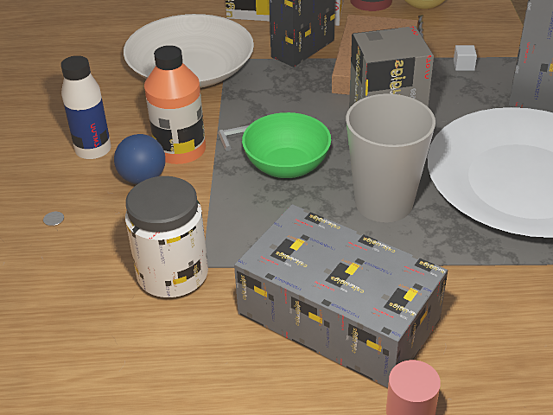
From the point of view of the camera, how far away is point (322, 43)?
3.835ft

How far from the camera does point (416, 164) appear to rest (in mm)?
857

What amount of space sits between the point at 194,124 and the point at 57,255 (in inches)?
8.36

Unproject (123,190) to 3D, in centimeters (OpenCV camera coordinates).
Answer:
(-17.1, -1.9, 96.5)

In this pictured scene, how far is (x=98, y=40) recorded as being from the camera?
3.958 feet

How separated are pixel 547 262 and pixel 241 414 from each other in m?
0.35

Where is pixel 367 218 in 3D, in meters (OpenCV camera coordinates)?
(0.098, 0.012, 0.918)

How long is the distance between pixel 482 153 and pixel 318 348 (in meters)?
0.35

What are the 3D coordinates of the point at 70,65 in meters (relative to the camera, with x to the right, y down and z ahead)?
(-0.225, -0.155, 0.942)

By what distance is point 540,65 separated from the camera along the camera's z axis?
101.4cm

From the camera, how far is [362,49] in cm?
93.2

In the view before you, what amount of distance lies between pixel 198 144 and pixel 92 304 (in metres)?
0.24

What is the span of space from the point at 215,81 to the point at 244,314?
0.37 meters

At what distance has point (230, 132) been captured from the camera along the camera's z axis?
1.03 metres

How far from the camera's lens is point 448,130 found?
99.5cm

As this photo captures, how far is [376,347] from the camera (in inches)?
28.63

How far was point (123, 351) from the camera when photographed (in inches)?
31.33
